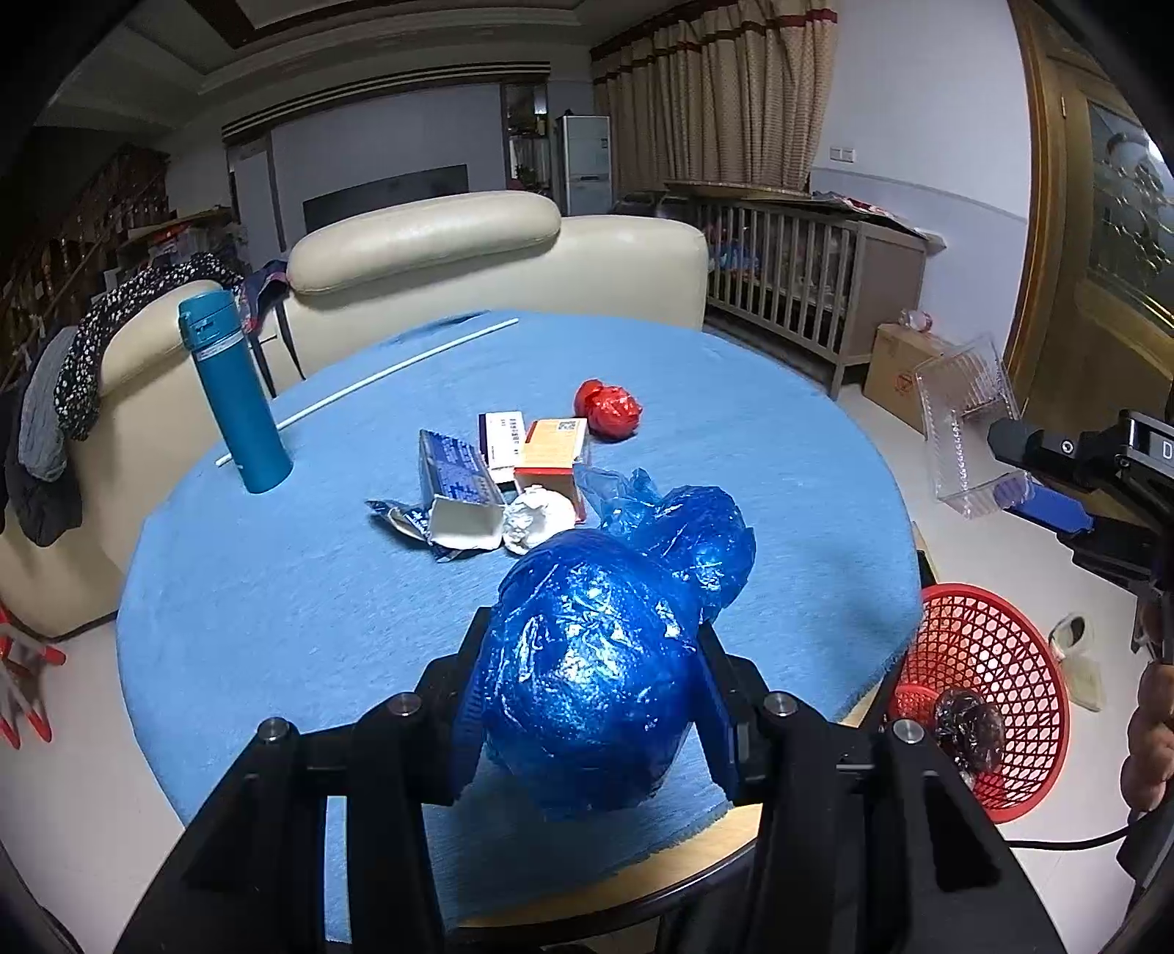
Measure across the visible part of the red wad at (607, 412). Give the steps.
Real span ~ 6.7 cm
Edges: (574, 402), (640, 422)
Span in the image = sqrt((640 - 574)**2 + (422 - 402)**2) = 69 px
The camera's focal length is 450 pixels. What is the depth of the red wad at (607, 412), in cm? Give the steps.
Distance = focal length * real span / span in the image = 450 * 6.7 / 69 = 43.7 cm
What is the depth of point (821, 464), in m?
0.40
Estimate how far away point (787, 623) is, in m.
0.26
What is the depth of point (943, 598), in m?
0.32
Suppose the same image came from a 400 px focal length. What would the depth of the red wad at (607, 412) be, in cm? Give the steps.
Distance = focal length * real span / span in the image = 400 * 6.7 / 69 = 38.8 cm
